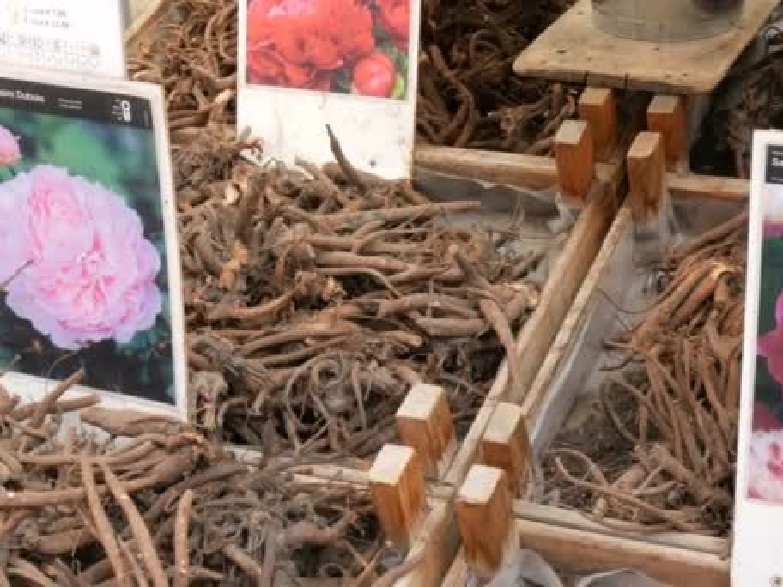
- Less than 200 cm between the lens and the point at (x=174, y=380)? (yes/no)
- Yes.
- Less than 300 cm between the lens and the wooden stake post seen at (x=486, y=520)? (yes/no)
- Yes.
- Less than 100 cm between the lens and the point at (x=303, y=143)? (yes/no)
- No.
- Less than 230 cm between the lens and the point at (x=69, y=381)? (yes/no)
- Yes.
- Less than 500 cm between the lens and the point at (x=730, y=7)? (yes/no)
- Yes.
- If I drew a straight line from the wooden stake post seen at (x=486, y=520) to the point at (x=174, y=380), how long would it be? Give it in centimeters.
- Estimated: 24.2 cm.
